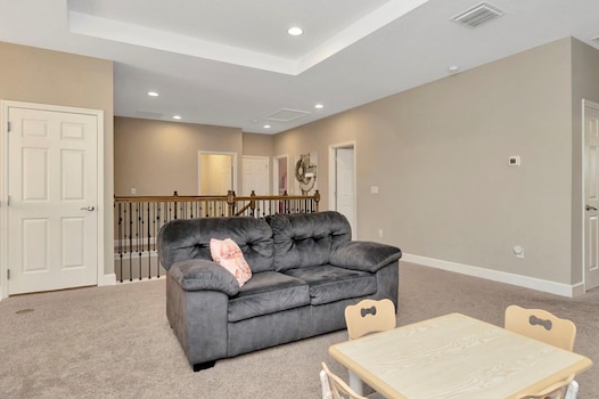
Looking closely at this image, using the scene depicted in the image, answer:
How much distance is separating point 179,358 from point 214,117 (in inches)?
247

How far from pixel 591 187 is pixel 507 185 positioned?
2.87ft

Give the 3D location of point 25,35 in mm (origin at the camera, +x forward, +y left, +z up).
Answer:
(3766, 2848, 1701)

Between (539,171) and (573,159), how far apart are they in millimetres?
344

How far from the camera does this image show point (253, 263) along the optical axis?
314 cm

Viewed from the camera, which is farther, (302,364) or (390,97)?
(390,97)

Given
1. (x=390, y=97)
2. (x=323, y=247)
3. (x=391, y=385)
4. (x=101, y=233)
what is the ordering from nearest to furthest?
(x=391, y=385)
(x=323, y=247)
(x=101, y=233)
(x=390, y=97)

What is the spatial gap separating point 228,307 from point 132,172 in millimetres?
6418

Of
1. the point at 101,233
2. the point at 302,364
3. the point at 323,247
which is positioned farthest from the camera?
the point at 101,233

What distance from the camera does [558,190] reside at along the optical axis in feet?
12.7

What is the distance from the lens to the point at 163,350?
263cm

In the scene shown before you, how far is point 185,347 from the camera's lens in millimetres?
2377

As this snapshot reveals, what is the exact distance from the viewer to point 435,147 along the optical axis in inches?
209

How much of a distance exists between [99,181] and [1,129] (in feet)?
3.50

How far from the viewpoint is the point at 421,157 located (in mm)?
5530

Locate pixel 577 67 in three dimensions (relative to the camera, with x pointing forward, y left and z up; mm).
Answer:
(3827, -3034, 1433)

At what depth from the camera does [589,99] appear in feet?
13.1

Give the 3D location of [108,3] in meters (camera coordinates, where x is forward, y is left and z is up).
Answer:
(3.47, 1.84, 1.88)

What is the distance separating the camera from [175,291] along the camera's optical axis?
2.65 metres

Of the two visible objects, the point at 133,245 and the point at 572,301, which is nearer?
the point at 572,301

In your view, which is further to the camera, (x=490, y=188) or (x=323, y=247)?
(x=490, y=188)

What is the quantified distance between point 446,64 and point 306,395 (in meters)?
4.24

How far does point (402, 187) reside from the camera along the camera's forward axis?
589cm
